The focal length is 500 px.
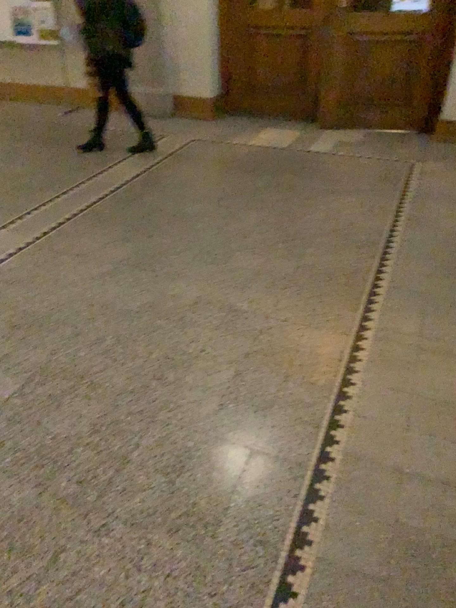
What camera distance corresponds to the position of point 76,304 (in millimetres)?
2602

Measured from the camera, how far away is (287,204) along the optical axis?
372cm

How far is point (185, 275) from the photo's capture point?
9.36ft

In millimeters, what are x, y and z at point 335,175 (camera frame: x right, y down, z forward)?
(904, -1020, 4211)

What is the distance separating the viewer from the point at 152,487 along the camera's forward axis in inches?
65.8

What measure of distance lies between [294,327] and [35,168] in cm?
309

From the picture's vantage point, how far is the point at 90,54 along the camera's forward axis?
4145 millimetres

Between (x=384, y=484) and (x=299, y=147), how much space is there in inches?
152

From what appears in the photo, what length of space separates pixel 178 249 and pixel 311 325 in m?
1.08

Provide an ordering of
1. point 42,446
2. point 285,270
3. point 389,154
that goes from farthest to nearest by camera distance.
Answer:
point 389,154, point 285,270, point 42,446

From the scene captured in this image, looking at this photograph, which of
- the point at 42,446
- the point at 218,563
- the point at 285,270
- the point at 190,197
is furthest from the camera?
the point at 190,197

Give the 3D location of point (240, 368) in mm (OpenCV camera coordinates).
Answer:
(56, 306, 2178)

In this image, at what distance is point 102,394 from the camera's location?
6.72 feet

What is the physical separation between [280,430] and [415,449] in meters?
0.48

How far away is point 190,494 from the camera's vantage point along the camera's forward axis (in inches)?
64.9

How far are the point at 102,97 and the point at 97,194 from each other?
1074 mm

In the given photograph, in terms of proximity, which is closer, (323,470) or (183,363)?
(323,470)

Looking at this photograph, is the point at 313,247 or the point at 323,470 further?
the point at 313,247

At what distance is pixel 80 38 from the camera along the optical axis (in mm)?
4184

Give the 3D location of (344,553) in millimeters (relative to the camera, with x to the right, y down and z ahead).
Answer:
(345, 752, 1477)

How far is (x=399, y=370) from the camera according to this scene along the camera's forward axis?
216cm

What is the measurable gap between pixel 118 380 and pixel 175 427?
0.37 m

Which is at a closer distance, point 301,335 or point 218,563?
point 218,563
